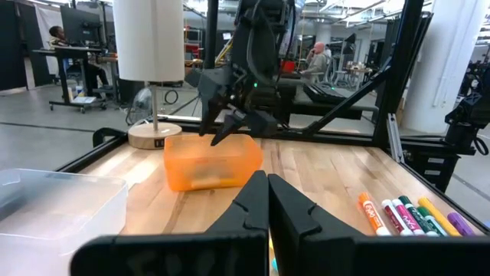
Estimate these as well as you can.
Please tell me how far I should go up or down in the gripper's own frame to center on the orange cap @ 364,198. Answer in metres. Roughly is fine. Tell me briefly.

Move 0.16m down.

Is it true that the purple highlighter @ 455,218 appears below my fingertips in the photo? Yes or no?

Yes.

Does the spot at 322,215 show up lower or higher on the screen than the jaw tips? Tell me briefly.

The spot at 322,215 is lower in the 2D image.

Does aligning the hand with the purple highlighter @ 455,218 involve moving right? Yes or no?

Yes.

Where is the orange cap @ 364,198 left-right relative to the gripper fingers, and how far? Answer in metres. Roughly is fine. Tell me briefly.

For the orange cap @ 364,198: 0.18m right.

